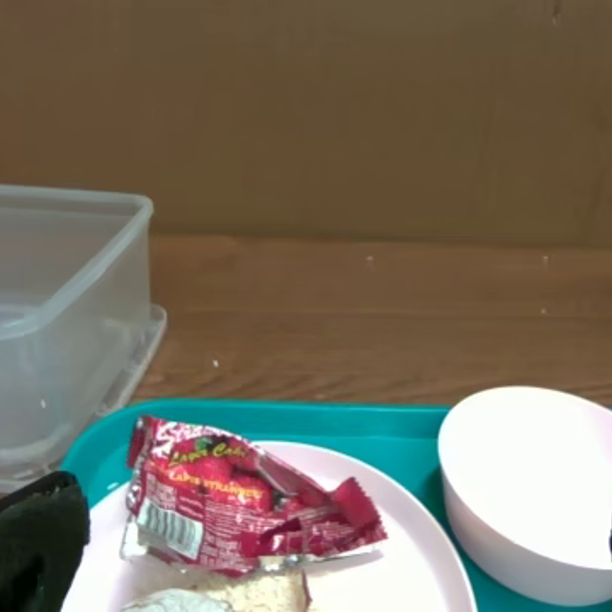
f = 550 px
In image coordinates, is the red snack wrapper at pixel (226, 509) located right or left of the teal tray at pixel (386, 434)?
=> left
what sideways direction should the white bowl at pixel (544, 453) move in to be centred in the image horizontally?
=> left
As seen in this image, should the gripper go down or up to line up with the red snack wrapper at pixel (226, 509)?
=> down
